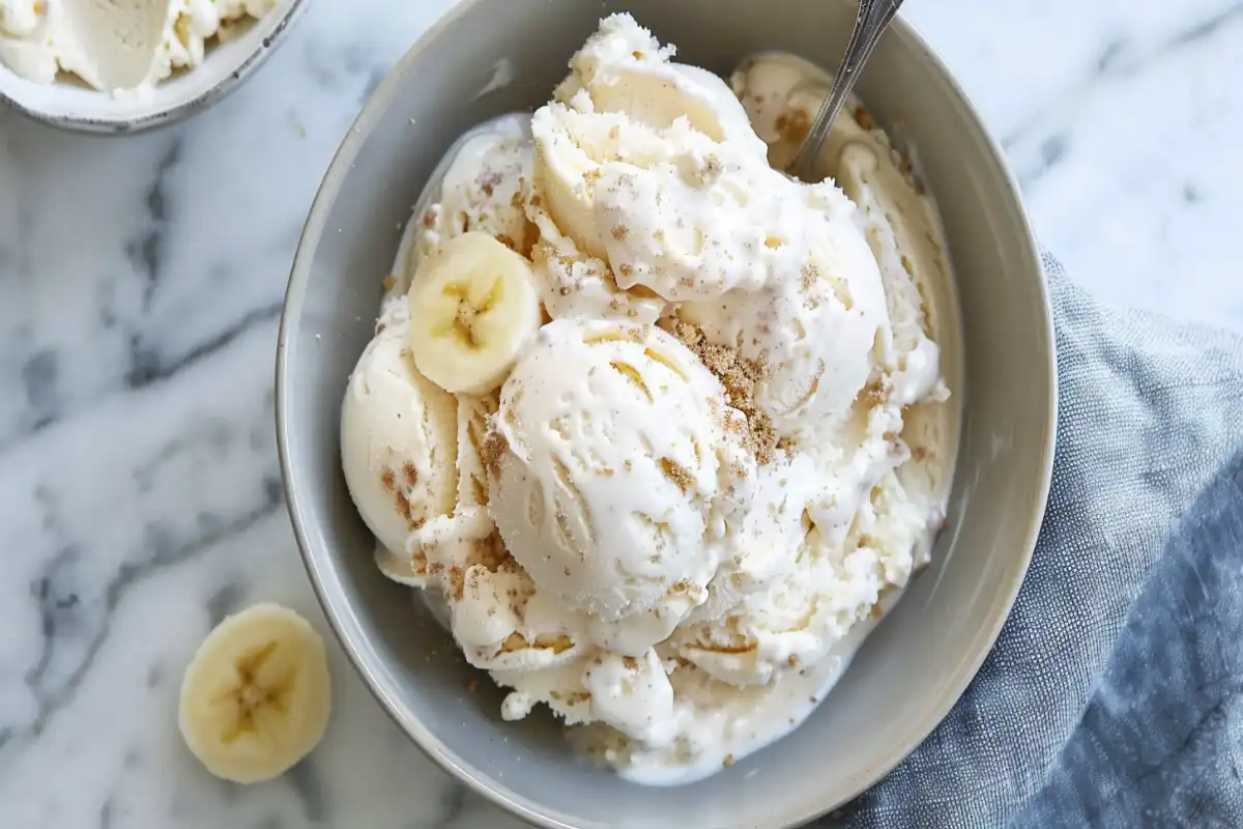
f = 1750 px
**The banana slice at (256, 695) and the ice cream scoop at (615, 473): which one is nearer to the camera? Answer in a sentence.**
The ice cream scoop is the nearer one.

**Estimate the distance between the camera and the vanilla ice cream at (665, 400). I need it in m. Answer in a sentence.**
The vanilla ice cream at (665, 400) sits about 0.307 meters away.

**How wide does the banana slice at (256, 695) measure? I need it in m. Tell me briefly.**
Approximately 0.030 meters.

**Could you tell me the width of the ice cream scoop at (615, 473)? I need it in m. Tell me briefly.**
0.058 meters or so.

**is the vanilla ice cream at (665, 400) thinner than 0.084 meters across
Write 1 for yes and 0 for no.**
0

